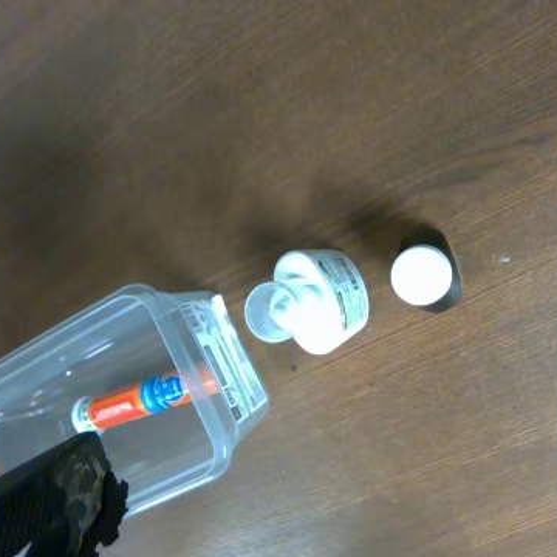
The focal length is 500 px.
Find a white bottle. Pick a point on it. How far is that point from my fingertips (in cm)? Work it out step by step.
Where the fingertips would meet: pixel (345, 460), depth: about 9.5 cm
White bottle: pixel (308, 308), depth: about 27.2 cm
Forward = object depth - fingertip depth = 27.2 - 9.5 = 17.7 cm
Right of the fingertips: about -2.0 cm
Down from the fingertips: about -1.7 cm
Straight-line distance = sqrt(forward^2 + right^2 + down^2) = sqrt(17.7^2 + (-2.0)^2 + (-1.7)^2) = 17.9 cm
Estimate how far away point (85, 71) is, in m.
0.425
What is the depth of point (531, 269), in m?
0.343
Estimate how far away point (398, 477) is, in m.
0.379
